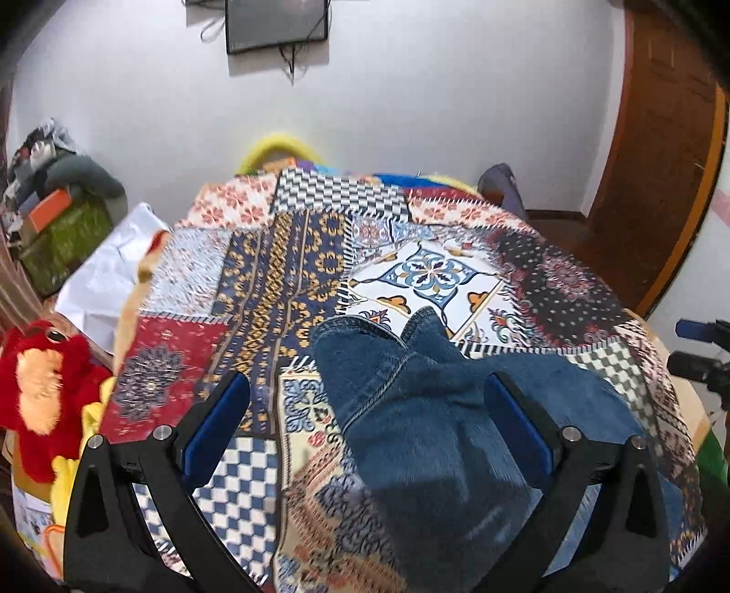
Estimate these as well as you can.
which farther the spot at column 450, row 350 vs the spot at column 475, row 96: The spot at column 475, row 96.
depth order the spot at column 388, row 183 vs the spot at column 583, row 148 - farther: The spot at column 583, row 148.
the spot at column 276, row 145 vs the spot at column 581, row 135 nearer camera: The spot at column 276, row 145.
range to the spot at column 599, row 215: 1470 millimeters.
